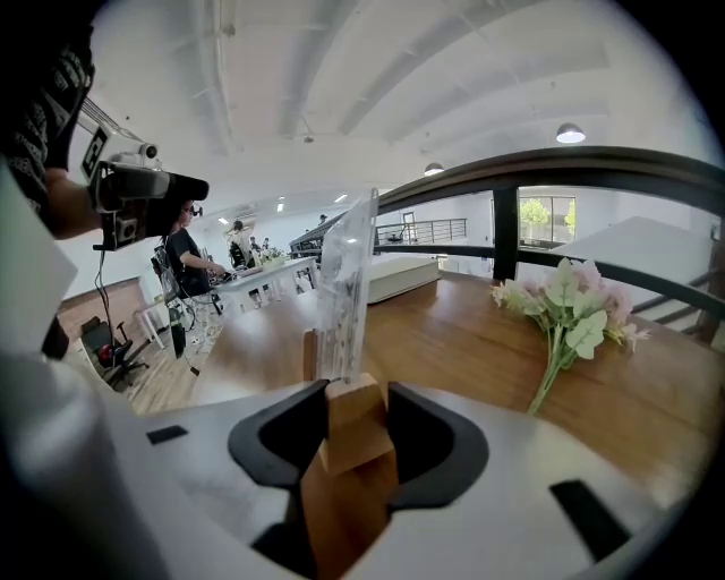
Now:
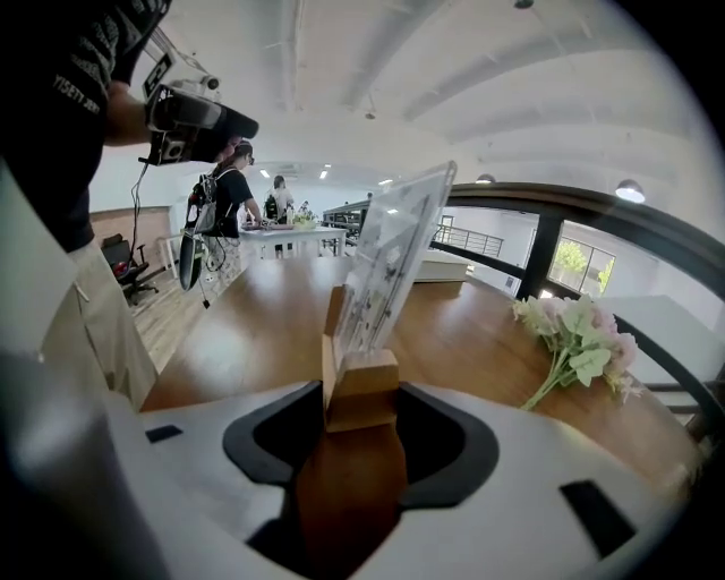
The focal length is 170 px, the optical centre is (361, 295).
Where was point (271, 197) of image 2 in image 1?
[233, 244]
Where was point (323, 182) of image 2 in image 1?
[281, 215]
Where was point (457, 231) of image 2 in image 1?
[420, 225]
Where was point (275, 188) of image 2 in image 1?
[236, 233]
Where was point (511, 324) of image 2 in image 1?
[496, 313]
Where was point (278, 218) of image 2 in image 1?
[246, 262]
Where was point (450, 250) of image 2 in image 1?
[418, 250]
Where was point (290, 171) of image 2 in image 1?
[247, 212]
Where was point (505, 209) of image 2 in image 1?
[458, 194]
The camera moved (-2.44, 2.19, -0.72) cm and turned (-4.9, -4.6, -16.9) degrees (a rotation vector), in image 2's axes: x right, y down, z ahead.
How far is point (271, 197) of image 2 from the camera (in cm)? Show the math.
Match in image 1: (233, 244)
Lens distortion: too large to triangulate
Depth by eye ≈ 222.9 cm
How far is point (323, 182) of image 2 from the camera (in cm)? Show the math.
Match in image 1: (281, 215)
Lens distortion: too large to triangulate
Depth by eye ≈ 428.8 cm
